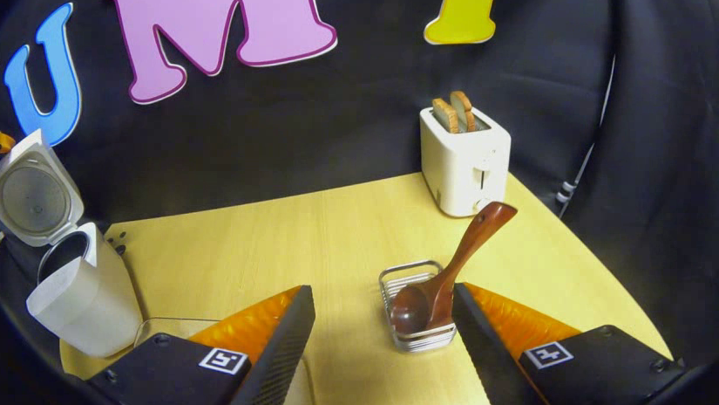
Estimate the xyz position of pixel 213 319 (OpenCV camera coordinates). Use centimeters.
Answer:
(-23.5, 22.3, 37.5)

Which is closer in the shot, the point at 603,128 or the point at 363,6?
the point at 363,6

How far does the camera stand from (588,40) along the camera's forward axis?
35.8cm

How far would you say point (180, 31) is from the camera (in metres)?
0.270

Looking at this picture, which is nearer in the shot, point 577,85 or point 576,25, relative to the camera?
point 576,25

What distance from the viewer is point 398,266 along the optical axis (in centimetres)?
32.7

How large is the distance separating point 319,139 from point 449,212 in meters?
0.287

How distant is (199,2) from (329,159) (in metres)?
0.414

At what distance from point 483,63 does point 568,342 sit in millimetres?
567

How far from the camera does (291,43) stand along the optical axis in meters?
0.341

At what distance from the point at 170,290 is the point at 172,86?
412 millimetres

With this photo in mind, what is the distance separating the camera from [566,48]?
389mm

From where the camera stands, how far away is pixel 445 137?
433mm

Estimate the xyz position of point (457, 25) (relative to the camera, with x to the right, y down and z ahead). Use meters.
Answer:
(0.174, -0.351, 0.381)

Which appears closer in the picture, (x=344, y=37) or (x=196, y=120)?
(x=344, y=37)

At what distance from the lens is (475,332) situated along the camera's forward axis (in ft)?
0.344

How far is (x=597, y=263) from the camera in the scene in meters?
0.329

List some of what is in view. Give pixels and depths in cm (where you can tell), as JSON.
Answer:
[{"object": "clear shallow container", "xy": [302, 395]}, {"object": "wire chopstick holder", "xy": [398, 278]}, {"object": "white rice cooker", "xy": [83, 304]}, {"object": "white toaster", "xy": [464, 160], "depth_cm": 41.2}, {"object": "brown wooden spoon", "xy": [462, 256], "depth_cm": 26.3}, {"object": "light wooden table", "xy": [301, 243], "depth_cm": 50.6}]
